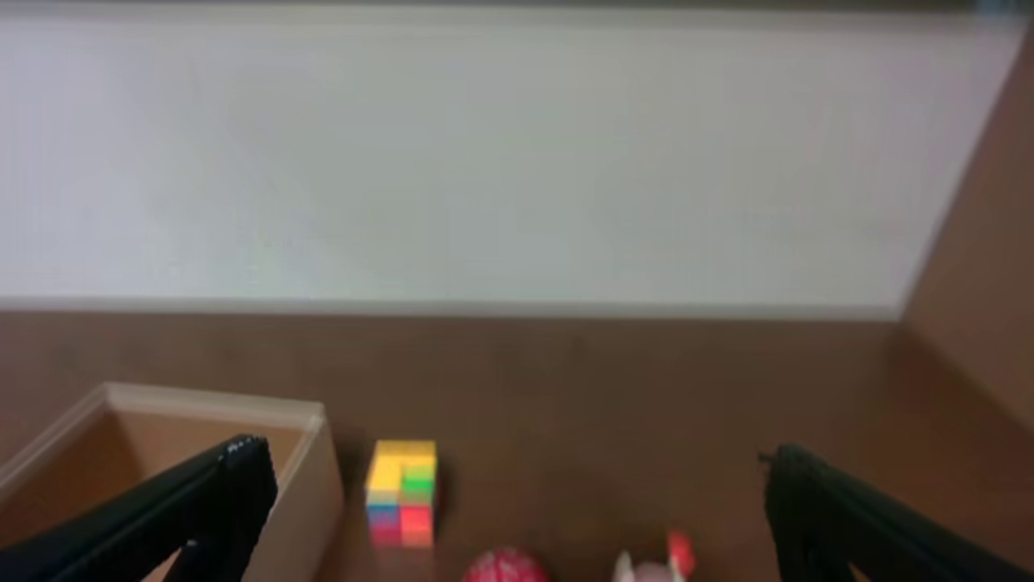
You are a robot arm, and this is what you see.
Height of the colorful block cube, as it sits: 5.1 centimeters.
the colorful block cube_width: 5.0 centimeters.
